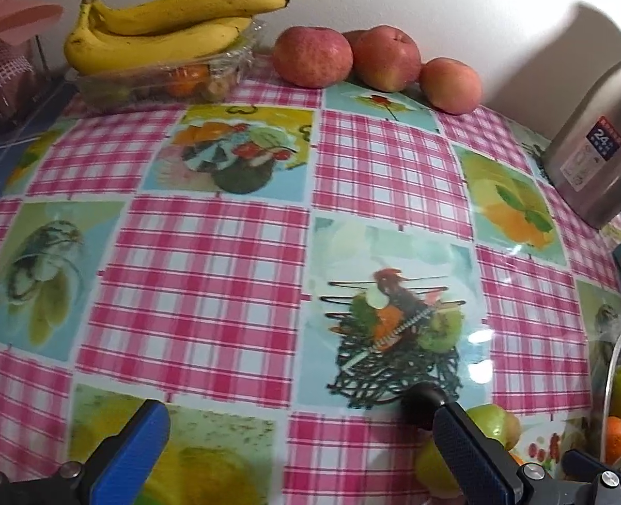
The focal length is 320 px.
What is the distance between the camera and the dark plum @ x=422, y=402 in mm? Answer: In camera coordinates, the dark plum @ x=422, y=402 has a depth of 135 millimetres.
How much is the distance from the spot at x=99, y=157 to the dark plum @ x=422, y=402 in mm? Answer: Measured point to point, the spot at x=99, y=157 and the dark plum @ x=422, y=402 are 289 millimetres apart.
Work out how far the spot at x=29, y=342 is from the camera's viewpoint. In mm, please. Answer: Looking through the camera, the spot at x=29, y=342 is about 135 millimetres away.
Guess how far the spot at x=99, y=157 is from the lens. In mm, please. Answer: By my estimate, the spot at x=99, y=157 is 216 millimetres from the camera.
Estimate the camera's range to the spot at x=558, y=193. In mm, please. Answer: Along the camera's viewing axis, the spot at x=558, y=193 is 295 millimetres out.
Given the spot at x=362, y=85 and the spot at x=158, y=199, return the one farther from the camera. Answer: Of the spot at x=362, y=85 and the spot at x=158, y=199, the more remote from the camera is the spot at x=362, y=85.
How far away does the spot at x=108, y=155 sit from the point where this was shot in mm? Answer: The distance from the camera to the spot at x=108, y=155 is 217 millimetres.
